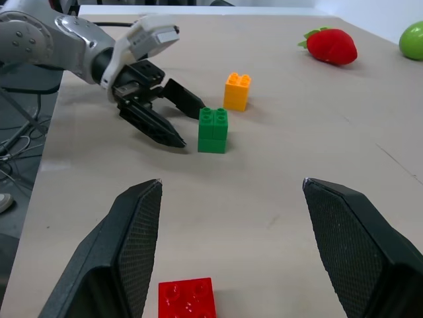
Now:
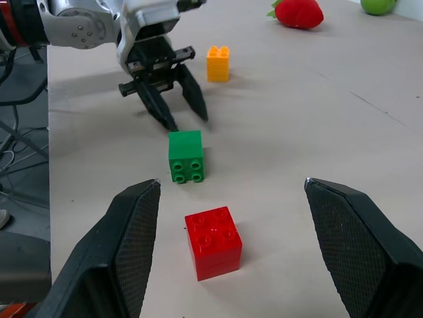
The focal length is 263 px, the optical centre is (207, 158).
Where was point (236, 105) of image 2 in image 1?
[249, 139]
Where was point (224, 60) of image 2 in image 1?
[243, 89]
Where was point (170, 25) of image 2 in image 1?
moved
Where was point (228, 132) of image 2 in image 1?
[234, 170]
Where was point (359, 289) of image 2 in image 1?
on the gripper
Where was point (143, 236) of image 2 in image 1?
on the gripper
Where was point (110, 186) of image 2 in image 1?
[93, 213]
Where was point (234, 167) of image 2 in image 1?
[234, 213]
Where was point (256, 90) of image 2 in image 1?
[273, 125]
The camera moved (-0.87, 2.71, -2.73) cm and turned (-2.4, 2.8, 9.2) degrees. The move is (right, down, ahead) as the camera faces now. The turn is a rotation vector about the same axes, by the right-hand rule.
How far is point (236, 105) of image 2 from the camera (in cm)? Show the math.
In image 1: (249, 139)
Lens distortion: small
With the camera's turn undone = (249, 139) rotated by (2.4, -2.8, -9.2) degrees = (232, 123)
Parallax in y = 123 - 105 = 18 px
Pixels from centre = 123 - 158 = -35 px
Depth = (focal length * move down - pixels from centre * move ahead) / parallax = (263 * 2.71 - (-35) * (-2.73)) / 18 = (712.73 - 95.55) / 18 = 617.18 / 18 = 34.3 cm
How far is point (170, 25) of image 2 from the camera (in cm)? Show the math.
In image 1: it moved, so can't triangulate
Estimated depth: about 24.8 cm
